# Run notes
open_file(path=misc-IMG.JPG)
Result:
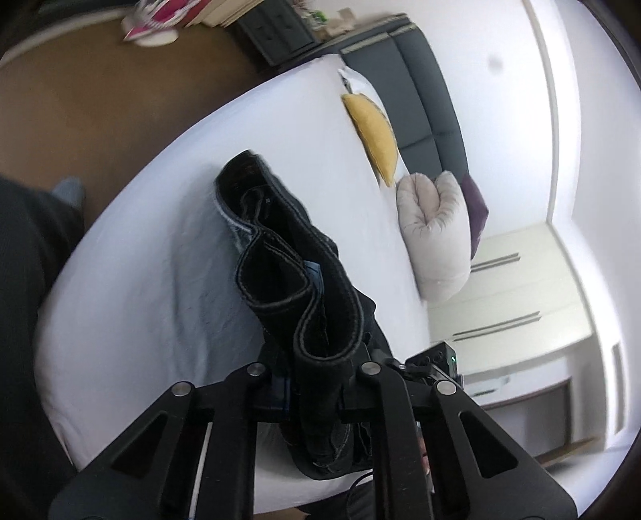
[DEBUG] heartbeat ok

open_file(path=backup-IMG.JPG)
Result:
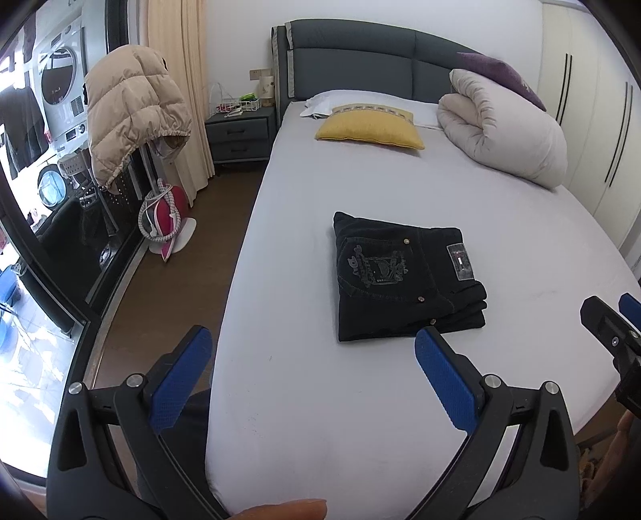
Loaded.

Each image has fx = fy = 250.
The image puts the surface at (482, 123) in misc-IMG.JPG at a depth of 1.54 m.
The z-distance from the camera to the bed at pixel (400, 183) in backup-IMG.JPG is 0.56 m.
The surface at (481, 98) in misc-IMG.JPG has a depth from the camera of 1.37 m.
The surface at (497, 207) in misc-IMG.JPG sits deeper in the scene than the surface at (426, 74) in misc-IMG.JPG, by 0.76 m.
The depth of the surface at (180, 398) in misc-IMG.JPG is 0.06 m.
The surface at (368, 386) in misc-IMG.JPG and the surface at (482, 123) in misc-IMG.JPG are 2.44 m apart.
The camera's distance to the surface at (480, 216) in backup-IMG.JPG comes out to 0.48 m.
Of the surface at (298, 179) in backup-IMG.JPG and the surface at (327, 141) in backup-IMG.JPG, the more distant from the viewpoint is the surface at (327, 141) in backup-IMG.JPG.
